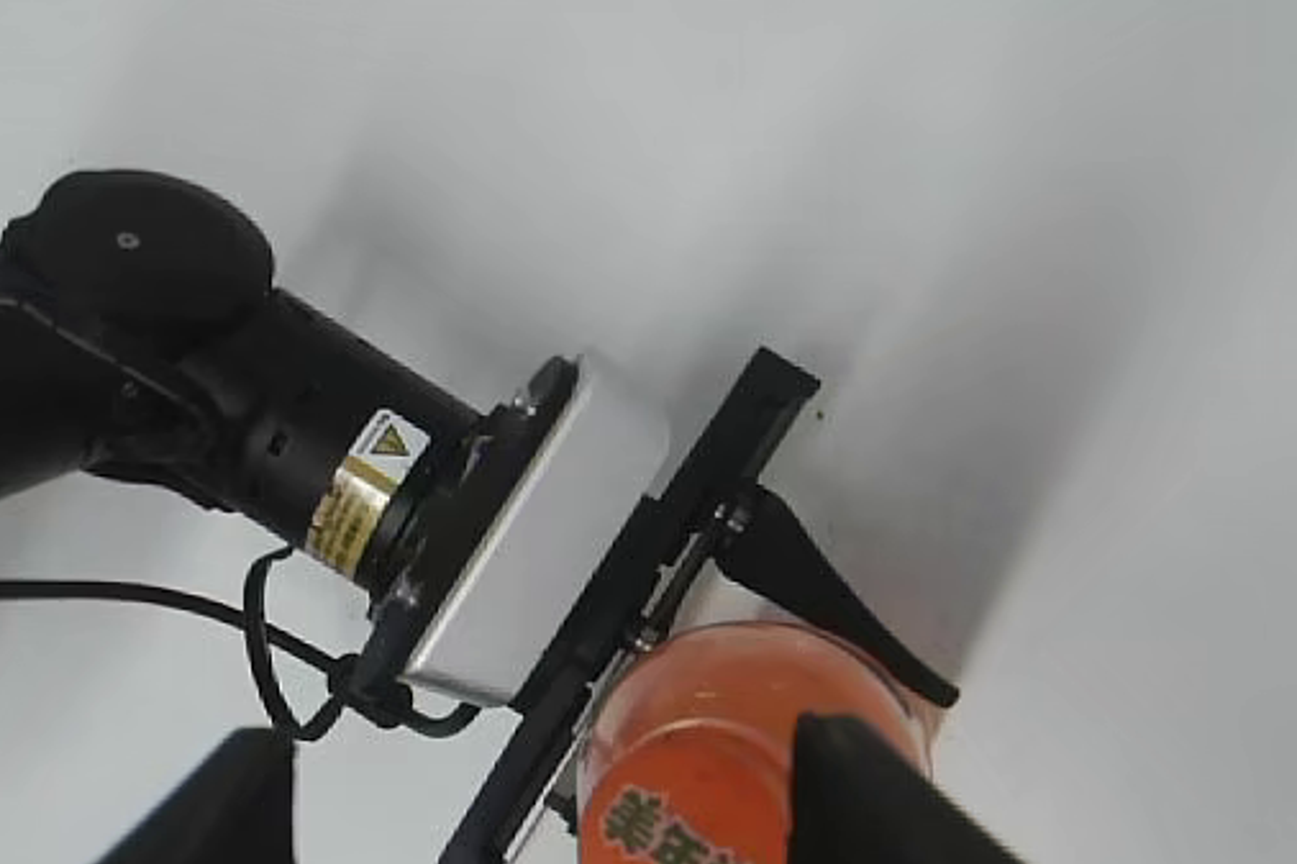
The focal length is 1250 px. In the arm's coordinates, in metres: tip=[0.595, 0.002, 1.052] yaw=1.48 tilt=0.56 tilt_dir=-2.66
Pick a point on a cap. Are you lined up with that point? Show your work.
Cap: at (693, 844)
Spot straight below the gripper: (699, 733)
Offset right in the image ≈ -0.001 m
Offset up in the image ≈ -0.018 m
Image right, in the arm's axes = (cos(yaw), sin(yaw)) = (cos(1.48), sin(1.48)) = (0.091, 0.996)
Image up, in the arm's axes = (-sin(yaw), cos(yaw)) = (-0.996, 0.091)
Move = offset right · image right + offset up · image up = -0.001 · (0.091, 0.996) + (-0.018) · (-0.996, 0.091) = (0.018, -0.003) m
New position = tip + move = (0.595, 0.002) + (0.018, -0.003) = (0.613, -0.001) m
Length of the move = √(0.018² + (-0.003)²) = 0.018 m
Lined up (within 0.02 m)? 0.018 < 0.02, so yes
